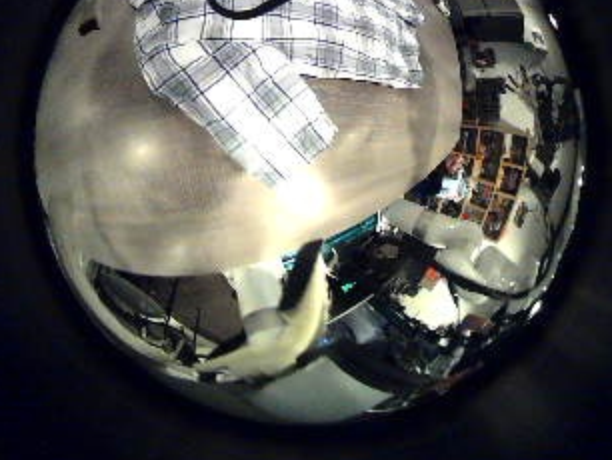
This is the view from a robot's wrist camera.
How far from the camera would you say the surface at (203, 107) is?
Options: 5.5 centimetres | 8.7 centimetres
8.7 centimetres
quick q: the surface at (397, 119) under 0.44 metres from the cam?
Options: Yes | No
Yes
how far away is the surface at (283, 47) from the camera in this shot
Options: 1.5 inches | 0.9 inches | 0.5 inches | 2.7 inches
2.7 inches
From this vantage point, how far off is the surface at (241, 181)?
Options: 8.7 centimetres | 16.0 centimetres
16.0 centimetres
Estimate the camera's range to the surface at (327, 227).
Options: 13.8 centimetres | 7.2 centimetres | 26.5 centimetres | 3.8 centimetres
26.5 centimetres
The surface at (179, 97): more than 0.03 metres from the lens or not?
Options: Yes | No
Yes
